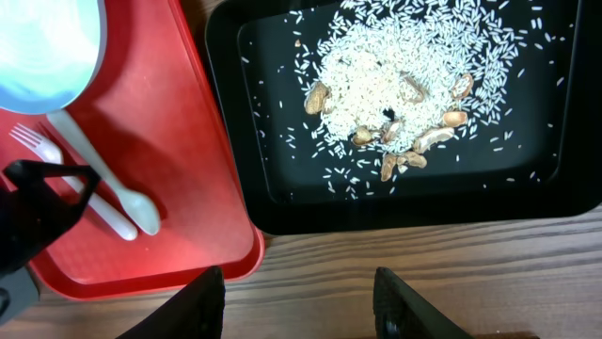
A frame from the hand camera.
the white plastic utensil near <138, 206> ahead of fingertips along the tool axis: 7.7 in.
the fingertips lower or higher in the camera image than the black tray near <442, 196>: Lower.
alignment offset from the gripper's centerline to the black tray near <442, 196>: Right: 4.9 in and down: 2.4 in.
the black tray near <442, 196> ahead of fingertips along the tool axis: 6.4 in.
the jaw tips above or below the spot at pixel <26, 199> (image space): Below.
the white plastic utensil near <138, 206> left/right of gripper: Left.
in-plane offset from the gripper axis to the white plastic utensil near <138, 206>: Left: 6.5 in and down: 3.7 in.
